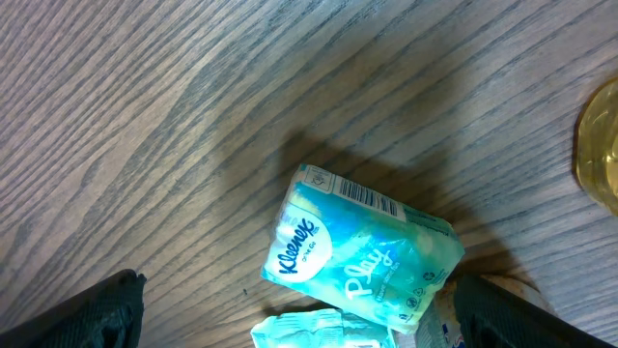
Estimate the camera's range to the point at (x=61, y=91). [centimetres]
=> The depth is 15.1 centimeters.
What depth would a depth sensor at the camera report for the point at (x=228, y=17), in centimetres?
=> 12.7 centimeters or so.
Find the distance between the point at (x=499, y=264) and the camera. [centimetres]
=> 15.0 centimeters.
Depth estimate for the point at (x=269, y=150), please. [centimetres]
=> Around 14.6 centimeters.
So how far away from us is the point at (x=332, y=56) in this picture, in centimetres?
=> I'd say 12.6 centimeters.
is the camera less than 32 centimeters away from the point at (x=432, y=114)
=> yep
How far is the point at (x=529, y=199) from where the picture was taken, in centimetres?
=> Around 13.6 centimeters.
